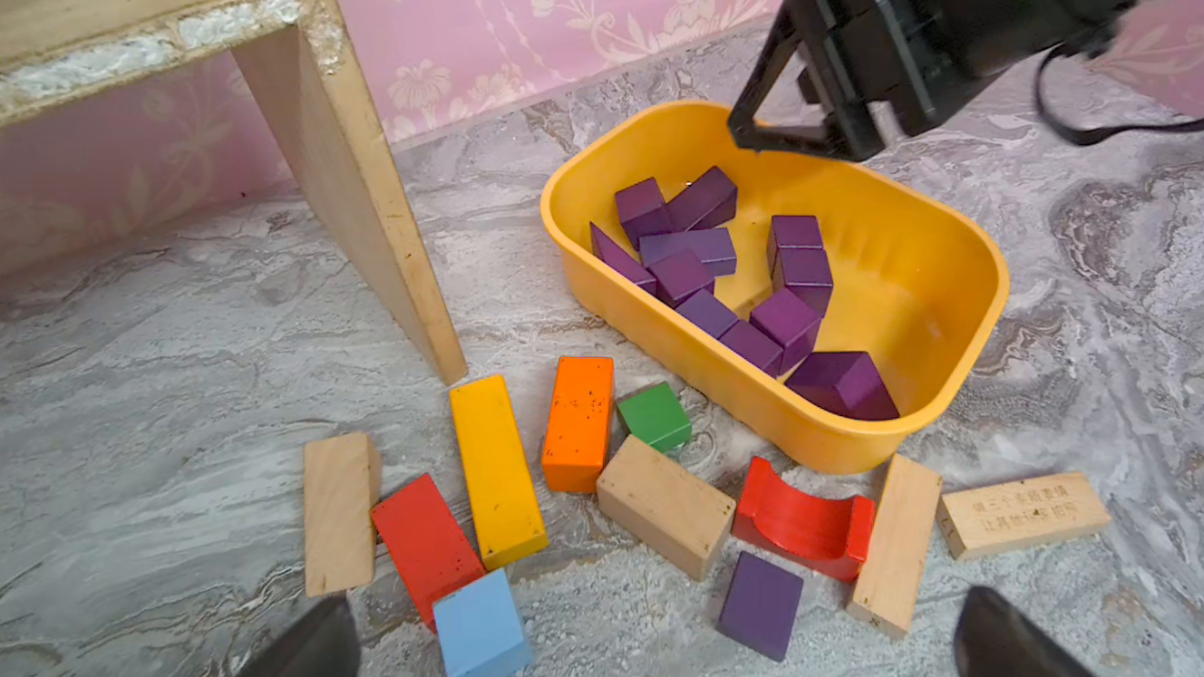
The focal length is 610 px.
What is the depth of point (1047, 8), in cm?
19.4
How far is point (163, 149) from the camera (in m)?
0.434
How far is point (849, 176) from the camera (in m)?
0.377
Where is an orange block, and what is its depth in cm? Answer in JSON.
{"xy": [572, 458], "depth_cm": 28.9}
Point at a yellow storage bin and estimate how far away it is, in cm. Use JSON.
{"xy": [923, 280], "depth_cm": 37.5}
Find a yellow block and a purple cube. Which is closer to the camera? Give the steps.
Yellow block: at (494, 461), depth ≈ 30.2 cm
Purple cube: at (705, 205), depth ≈ 41.9 cm
Depths: 30.2 < 41.9
Closer: yellow block
